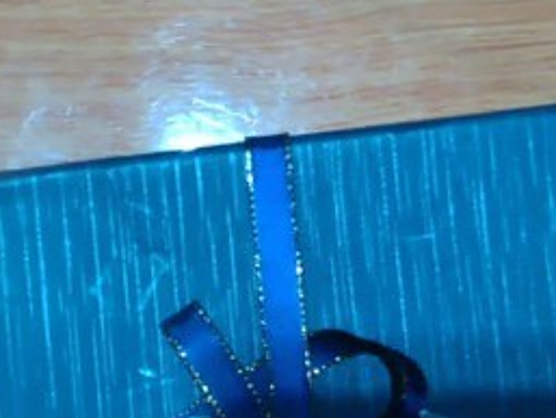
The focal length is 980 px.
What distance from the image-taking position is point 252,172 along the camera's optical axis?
0.704ft

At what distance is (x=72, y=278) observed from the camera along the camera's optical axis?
0.211 meters

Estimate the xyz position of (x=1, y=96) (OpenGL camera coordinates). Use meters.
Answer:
(-0.084, 0.034, -0.291)

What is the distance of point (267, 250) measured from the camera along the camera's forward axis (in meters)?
0.213

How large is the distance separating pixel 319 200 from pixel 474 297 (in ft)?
0.125

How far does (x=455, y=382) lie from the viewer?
0.697ft

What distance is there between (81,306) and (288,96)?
11.1 cm

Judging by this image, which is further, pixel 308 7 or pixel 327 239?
pixel 308 7

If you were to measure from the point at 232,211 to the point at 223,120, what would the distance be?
8.5 cm

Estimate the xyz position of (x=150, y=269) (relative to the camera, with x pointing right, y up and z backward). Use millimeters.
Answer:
(-28, -13, -212)

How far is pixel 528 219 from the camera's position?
216mm

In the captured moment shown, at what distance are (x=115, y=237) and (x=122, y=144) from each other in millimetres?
84

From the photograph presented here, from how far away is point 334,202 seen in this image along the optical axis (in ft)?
0.704

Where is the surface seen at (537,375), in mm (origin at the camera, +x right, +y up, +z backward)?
(53, -35, -215)

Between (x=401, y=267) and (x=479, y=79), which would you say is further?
(x=479, y=79)

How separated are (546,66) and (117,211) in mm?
148

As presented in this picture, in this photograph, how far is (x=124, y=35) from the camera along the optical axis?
29.5cm

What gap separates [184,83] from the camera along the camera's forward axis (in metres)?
0.294

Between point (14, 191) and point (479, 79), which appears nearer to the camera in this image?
point (14, 191)

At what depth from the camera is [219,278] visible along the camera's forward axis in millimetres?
213
